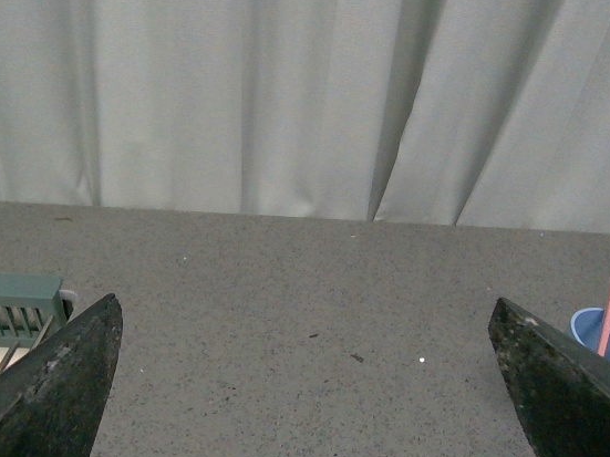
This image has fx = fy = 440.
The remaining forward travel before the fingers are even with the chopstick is 7.2 inches.
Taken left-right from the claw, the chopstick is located 10.3 inches right.
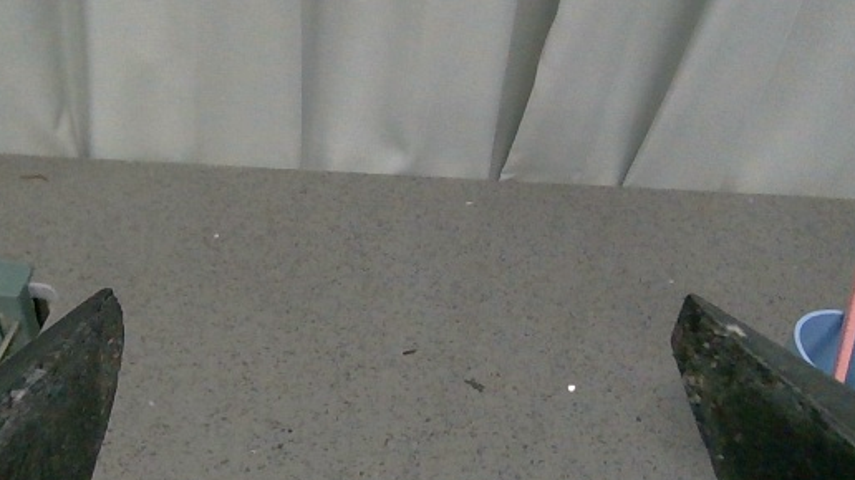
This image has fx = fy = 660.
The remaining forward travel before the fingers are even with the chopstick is 7.1 inches.
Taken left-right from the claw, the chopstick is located 10.2 inches right.
